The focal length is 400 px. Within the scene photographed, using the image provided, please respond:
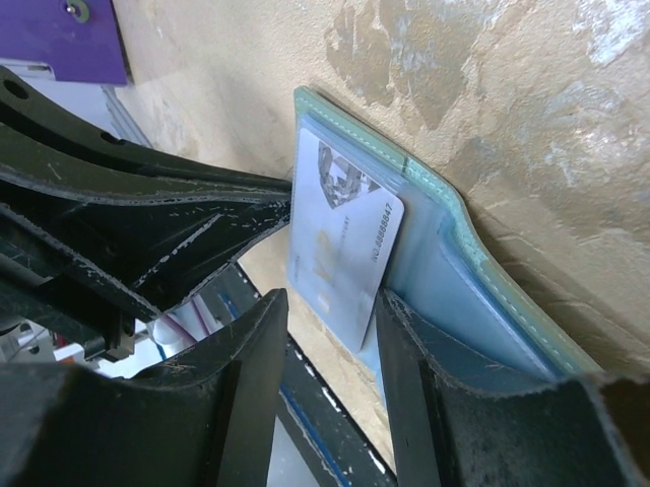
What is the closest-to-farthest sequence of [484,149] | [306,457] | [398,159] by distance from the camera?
[484,149] → [398,159] → [306,457]

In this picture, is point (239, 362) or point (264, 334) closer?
point (239, 362)

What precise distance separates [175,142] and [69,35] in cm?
15.7

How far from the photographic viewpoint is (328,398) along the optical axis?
240mm

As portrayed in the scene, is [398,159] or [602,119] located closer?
[602,119]

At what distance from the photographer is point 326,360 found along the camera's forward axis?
0.23m

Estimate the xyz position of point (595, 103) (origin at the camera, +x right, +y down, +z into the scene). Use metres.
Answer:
(0.051, -0.028, 0.076)

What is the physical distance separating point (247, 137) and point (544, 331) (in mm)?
179

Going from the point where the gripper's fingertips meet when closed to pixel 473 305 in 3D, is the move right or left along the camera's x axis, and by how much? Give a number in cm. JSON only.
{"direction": "right", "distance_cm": 4.0}

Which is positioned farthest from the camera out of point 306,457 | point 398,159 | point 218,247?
point 306,457

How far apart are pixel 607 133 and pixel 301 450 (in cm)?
30.3

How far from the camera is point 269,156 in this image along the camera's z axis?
204 mm

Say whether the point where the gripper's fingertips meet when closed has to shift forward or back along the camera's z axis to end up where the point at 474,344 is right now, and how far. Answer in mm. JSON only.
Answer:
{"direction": "back", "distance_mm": 36}

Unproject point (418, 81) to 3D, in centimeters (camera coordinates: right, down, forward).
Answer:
(2.4, -4.7, 11.0)

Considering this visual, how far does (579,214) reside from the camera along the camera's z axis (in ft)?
0.28

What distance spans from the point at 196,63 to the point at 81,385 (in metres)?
0.26

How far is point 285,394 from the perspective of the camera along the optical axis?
11.96 inches

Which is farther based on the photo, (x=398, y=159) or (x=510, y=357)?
(x=398, y=159)

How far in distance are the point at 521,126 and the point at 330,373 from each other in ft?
0.59

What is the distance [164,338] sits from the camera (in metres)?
0.64

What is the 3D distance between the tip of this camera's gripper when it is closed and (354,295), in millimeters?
13

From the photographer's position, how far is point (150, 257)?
0.17 meters

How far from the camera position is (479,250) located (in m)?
0.10

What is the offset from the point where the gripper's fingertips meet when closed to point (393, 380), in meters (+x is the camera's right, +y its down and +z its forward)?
(0.018, 0.018, -0.039)

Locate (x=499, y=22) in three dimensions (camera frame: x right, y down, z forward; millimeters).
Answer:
(36, -50, 86)

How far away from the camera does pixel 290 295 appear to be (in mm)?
242

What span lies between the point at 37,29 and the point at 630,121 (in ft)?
1.56
